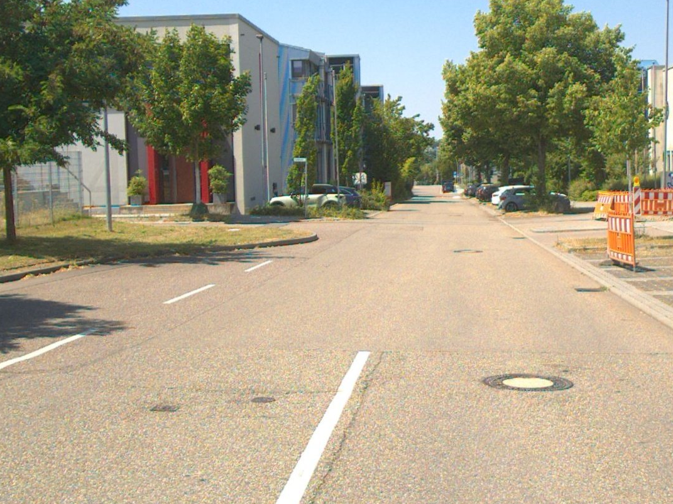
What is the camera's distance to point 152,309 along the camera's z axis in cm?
1414

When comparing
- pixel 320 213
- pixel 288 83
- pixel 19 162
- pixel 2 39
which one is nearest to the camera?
pixel 19 162

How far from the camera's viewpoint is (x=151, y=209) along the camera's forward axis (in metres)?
51.3

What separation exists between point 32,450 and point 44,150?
1680cm

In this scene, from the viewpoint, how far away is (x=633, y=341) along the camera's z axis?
10.9m

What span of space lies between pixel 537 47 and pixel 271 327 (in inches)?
1606

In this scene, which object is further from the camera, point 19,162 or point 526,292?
point 19,162

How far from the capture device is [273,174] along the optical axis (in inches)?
2388

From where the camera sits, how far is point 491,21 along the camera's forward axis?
5166 centimetres

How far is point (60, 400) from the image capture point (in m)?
7.99

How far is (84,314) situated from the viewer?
1348 cm

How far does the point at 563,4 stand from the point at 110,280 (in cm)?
3733

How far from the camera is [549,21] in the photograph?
5006cm

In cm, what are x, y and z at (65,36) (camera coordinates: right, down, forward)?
(-598, -458, 2299)

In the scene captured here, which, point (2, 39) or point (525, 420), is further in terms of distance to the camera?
point (2, 39)

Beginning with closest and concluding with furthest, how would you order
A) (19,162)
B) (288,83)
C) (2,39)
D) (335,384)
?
(335,384) → (19,162) → (2,39) → (288,83)

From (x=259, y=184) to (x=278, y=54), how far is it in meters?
19.4

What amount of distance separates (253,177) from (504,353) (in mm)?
44963

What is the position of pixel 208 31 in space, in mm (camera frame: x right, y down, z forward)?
(-6407, -10650, 51605)

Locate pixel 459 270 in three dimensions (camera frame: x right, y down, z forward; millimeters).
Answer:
(2515, 354, 20680)

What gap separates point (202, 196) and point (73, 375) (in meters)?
39.2

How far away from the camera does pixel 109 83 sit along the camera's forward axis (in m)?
24.9

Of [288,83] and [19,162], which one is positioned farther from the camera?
[288,83]
